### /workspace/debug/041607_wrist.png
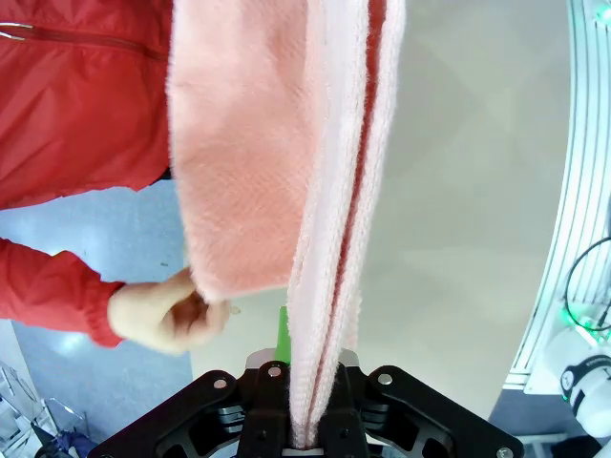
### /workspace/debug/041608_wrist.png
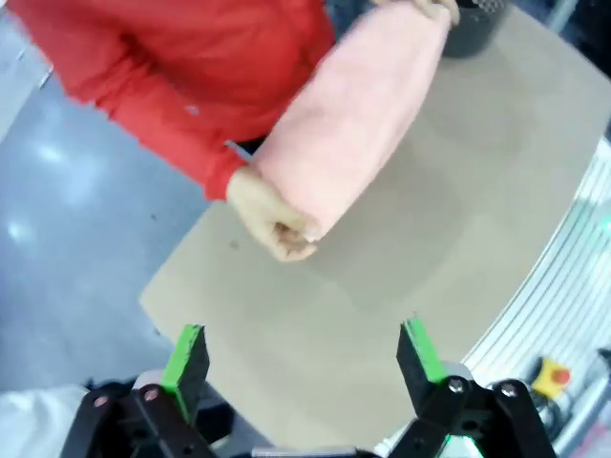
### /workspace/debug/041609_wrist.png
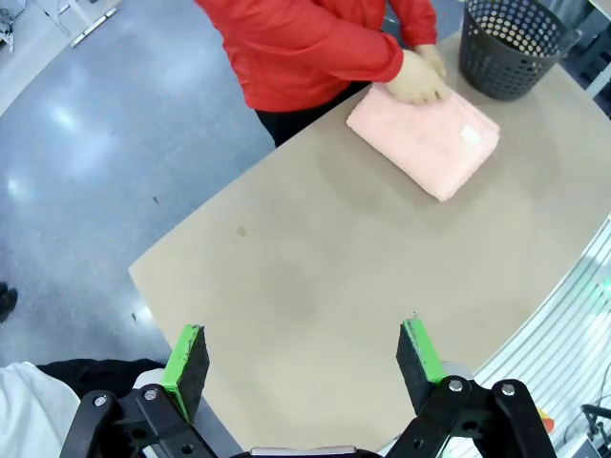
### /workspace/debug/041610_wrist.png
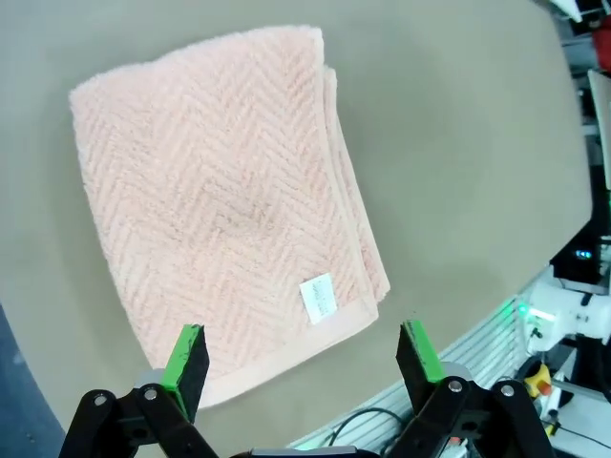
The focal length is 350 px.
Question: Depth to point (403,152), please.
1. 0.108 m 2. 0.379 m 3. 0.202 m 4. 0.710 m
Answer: 2.

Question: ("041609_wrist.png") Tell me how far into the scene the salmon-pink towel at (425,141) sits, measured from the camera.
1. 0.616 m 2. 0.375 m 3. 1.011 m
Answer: 1.

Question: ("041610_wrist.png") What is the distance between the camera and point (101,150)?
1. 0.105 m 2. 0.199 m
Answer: 2.

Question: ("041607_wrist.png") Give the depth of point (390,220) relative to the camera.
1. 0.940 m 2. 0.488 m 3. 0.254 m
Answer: 2.

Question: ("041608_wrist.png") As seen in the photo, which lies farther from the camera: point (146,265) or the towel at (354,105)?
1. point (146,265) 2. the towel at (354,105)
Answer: 1.

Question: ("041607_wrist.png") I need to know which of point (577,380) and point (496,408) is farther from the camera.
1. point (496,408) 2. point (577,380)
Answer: 1.

